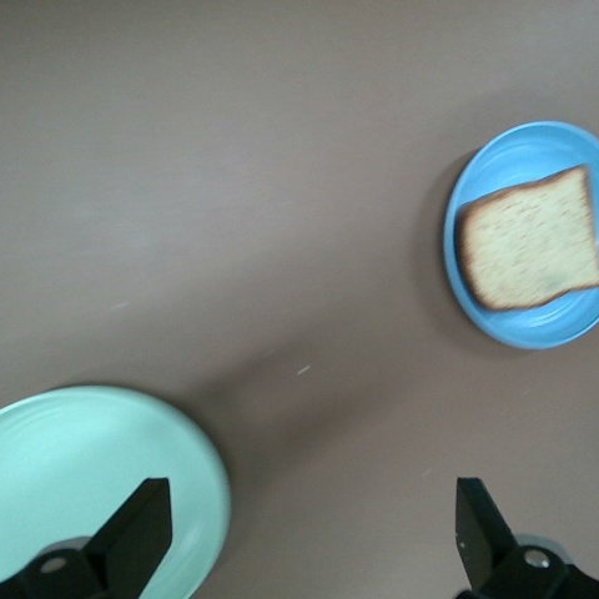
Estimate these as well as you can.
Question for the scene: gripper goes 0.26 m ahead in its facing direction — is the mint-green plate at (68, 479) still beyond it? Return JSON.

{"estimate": false}

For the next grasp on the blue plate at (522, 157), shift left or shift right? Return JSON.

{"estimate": "right"}

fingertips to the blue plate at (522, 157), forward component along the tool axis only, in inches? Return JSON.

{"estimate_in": 11}

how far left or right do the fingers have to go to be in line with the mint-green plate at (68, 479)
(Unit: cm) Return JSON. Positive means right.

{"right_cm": -19}

